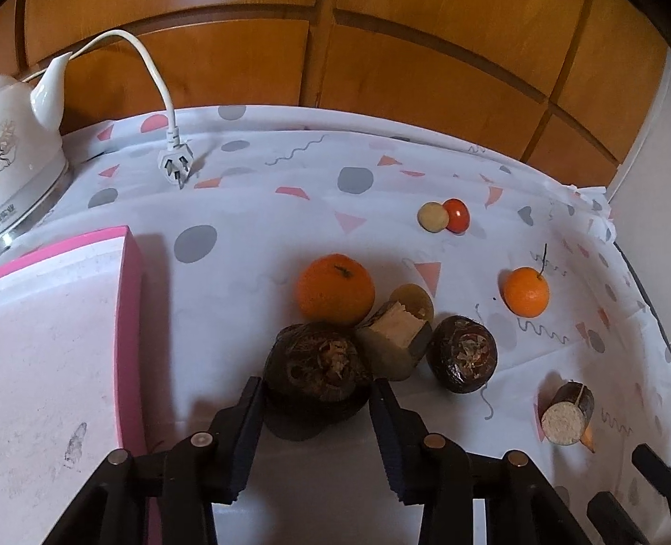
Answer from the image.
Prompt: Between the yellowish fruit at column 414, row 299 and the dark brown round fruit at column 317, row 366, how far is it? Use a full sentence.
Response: The dark brown round fruit at column 317, row 366 and the yellowish fruit at column 414, row 299 are 71 mm apart.

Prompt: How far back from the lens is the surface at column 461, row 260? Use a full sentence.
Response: Along the camera's viewing axis, the surface at column 461, row 260 is 225 mm out.

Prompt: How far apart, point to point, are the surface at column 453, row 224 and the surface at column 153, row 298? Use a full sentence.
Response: Measured point to point, the surface at column 453, row 224 and the surface at column 153, row 298 are 237 mm apart.

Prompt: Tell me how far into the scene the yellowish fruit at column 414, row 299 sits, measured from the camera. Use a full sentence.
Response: The camera is separated from the yellowish fruit at column 414, row 299 by 153 mm.

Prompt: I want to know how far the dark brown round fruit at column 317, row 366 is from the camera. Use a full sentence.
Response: The dark brown round fruit at column 317, row 366 has a depth from the camera of 107 mm.

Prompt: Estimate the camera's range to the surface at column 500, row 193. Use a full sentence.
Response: Relative to the camera, the surface at column 500, row 193 sits at a depth of 281 mm.

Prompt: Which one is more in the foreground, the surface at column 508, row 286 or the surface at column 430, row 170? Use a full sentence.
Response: For the surface at column 508, row 286 versus the surface at column 430, row 170, closer to the camera is the surface at column 508, row 286.

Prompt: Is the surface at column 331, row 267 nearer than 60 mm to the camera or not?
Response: no

